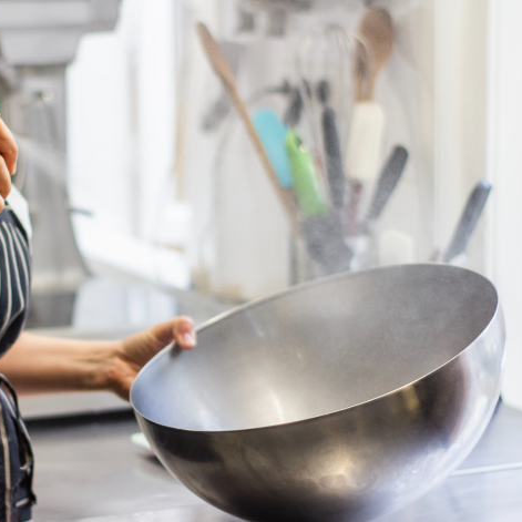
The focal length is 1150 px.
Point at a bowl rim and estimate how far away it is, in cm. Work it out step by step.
Pixel: (309, 286)
Edge pixels: (130, 396), (499, 296)
Span in pixels = √((499 − 130)² + (396 − 296)²) = 382 px
Physical span ≈ 40.9 cm
Depth = focal length × physical span ÷ span in pixels = 1150 × 40.9 ÷ 382 = 123.1 cm
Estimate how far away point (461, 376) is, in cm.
96.3
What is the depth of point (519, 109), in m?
1.68
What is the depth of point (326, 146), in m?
1.76
